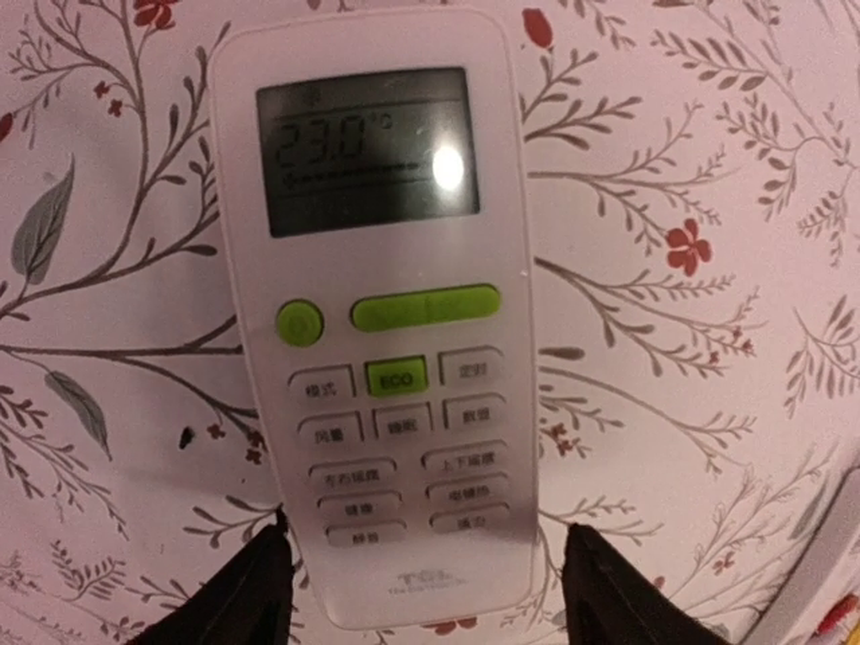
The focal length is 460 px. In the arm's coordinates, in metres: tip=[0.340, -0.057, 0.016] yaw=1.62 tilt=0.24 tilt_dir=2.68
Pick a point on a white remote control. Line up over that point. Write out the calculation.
White remote control: pixel (371, 191)
Where the gripper would land: (424, 527)
Offset right in the picture ~ -0.009 m
Offset up in the picture ~ 0.076 m
Picture right, in the arm's axes = (cos(yaw), sin(yaw)) = (cos(1.62), sin(1.62)) = (-0.049, 0.999)
Picture up, in the arm's axes = (-sin(yaw), cos(yaw)) = (-0.999, -0.049)
Move = offset right * picture right + offset up * picture up = -0.009 * (-0.049, 0.999) + 0.076 * (-0.999, -0.049) = (-0.075, -0.013) m
New position = tip + move = (0.340, -0.057) + (-0.075, -0.013) = (0.265, -0.070) m
Distance to move = sqrt((-0.075)**2 + (-0.013)**2) = 0.076 m
Lined up before the move (within 0.02 m)? 0.076 >= 0.02, so no
